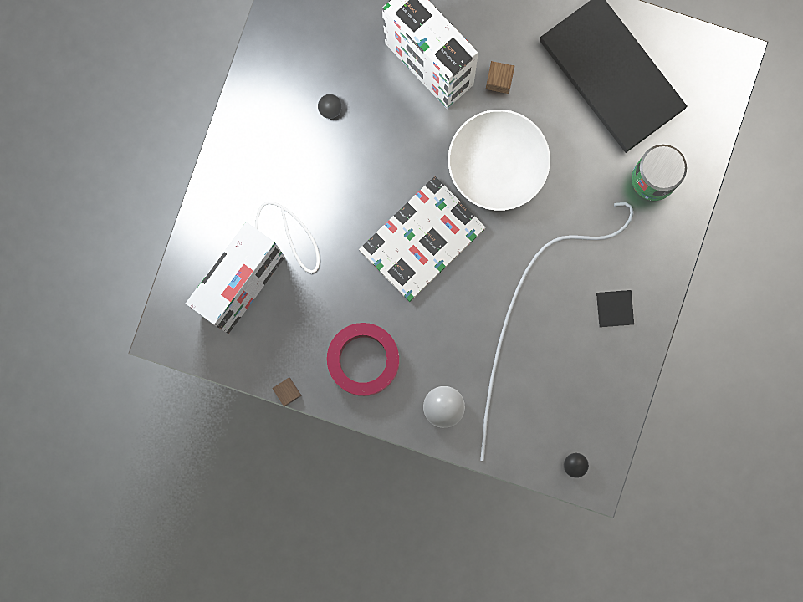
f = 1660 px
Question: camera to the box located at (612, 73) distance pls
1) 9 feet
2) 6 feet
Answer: 1

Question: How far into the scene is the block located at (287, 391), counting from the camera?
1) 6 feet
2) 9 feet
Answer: 2

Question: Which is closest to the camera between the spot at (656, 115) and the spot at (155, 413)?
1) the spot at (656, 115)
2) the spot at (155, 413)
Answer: 1

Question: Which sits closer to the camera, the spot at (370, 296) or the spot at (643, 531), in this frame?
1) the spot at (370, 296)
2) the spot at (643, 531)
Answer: 1

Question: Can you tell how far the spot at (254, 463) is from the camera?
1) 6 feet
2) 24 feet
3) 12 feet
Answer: 3

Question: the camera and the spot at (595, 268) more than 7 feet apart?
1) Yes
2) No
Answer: 1

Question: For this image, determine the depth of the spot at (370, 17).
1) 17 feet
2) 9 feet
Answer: 2

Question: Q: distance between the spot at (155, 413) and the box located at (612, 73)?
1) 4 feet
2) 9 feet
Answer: 1

